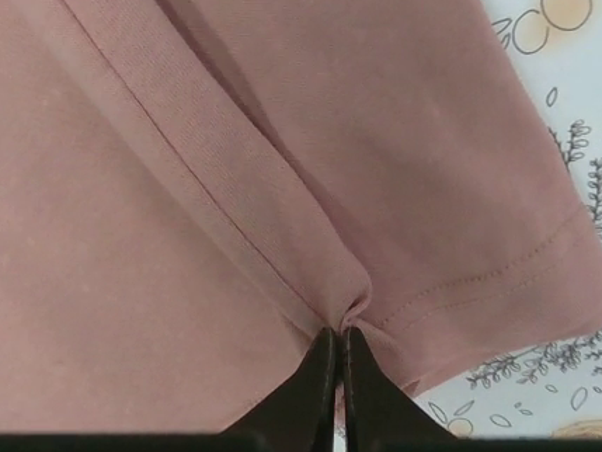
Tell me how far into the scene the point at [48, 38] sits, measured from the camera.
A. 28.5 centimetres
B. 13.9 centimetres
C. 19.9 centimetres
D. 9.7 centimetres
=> B
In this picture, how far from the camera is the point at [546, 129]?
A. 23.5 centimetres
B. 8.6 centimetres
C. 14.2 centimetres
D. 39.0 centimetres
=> C
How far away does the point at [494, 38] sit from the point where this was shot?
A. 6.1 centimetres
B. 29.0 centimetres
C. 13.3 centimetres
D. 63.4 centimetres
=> C
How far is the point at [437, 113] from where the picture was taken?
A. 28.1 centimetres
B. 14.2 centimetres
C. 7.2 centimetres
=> B
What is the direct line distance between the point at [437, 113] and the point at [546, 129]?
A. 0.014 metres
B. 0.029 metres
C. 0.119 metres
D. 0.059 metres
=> B
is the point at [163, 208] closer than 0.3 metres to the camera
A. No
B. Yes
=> B
